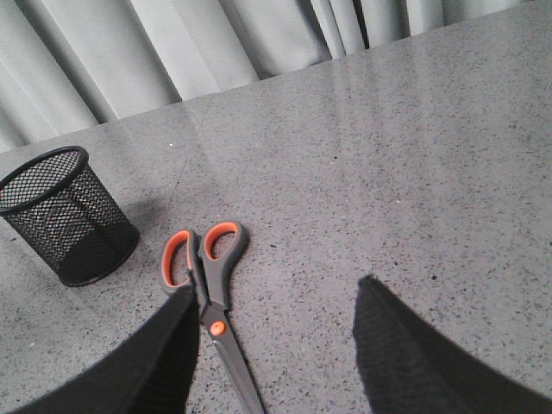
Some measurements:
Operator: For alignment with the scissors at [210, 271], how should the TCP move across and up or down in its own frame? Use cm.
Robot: Aligning the claw with the scissors at [210, 271] in the tool frame takes 5 centimeters to the left and 10 centimeters down.
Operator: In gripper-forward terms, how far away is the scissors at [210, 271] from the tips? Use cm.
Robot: The approach-axis offset between the TCP and the scissors at [210, 271] is 19 centimeters.
